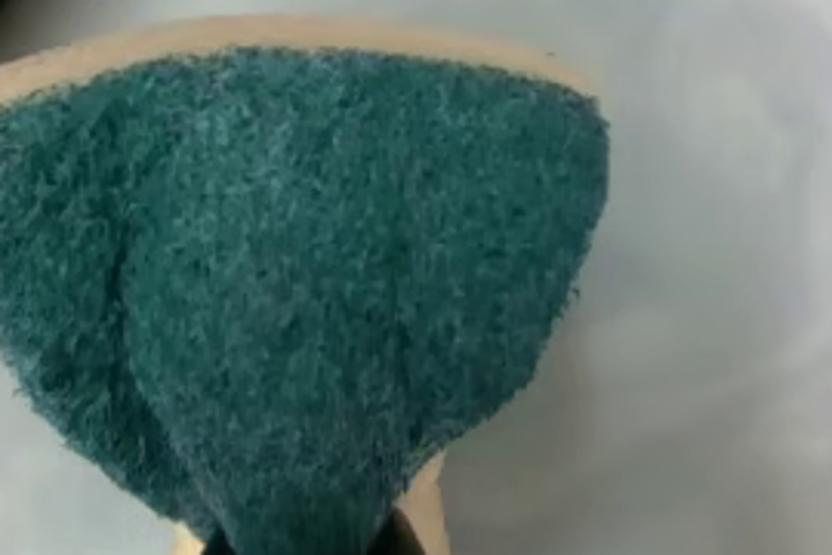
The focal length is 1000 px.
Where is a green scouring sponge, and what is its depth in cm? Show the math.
Position in the image: (260, 208)
Opposite edges: (97, 461), (602, 118)
Size in the image = sqrt((602 - 97)**2 + (461 - 118)**2) = 610 px
True size ~ 4.9 cm
Distance from the camera = focal length * true size / size in the image = 1000 * 4.9 / 610 = 8.0 cm
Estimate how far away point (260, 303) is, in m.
0.076
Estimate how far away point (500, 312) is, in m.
0.080
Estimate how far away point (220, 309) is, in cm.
7.6
